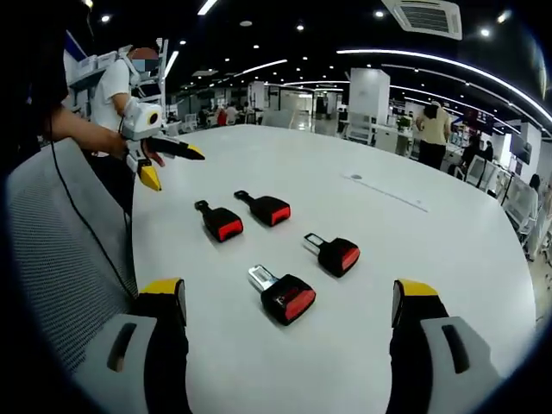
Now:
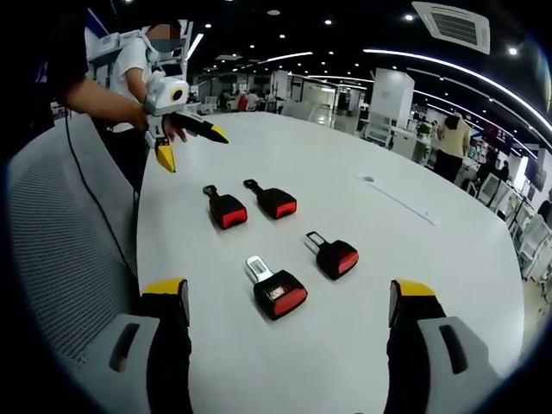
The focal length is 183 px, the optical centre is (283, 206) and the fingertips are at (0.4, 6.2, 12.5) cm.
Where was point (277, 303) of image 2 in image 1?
[288, 307]
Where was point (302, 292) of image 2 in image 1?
[310, 294]
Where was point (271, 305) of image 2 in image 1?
[282, 311]
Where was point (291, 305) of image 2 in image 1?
[302, 308]
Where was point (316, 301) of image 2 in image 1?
[324, 300]
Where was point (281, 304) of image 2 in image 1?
[292, 308]
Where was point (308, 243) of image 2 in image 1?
[307, 245]
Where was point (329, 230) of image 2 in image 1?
[326, 230]
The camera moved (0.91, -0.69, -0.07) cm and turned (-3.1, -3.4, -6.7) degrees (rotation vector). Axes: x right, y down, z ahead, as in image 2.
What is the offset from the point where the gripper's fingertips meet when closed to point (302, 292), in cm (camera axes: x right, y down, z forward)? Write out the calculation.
In image 1: (310, 294)
Lens distortion: small
With the camera's turn undone = (310, 294) rotated by (3.1, 3.4, 6.7) degrees = (311, 286)
Disparity in x = 311 - 302 = 9 px, too small to triangulate
Depth ≈ 19.7 cm
Right of the camera ≈ 2.2 cm
Down from the camera ≈ 10.1 cm
From the fingertips = (right, down, depth) - fingertips = (2.2, 10.1, 19.7) - (0.4, 6.2, 12.5) = (1.8, 3.9, 7.2) cm
Between the fingers? no
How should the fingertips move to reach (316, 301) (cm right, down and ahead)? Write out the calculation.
In image 1: (324, 300)
Lens distortion: too large to triangulate
Depth ≈ 20.8 cm
Right of the camera ≈ 4.3 cm
Down from the camera ≈ 12.1 cm
From the fingertips = (right, down, depth) - fingertips = (4.3, 12.1, 20.8) - (0.4, 6.2, 12.5) = (3.9, 5.9, 8.3) cm
Between the fingers? no
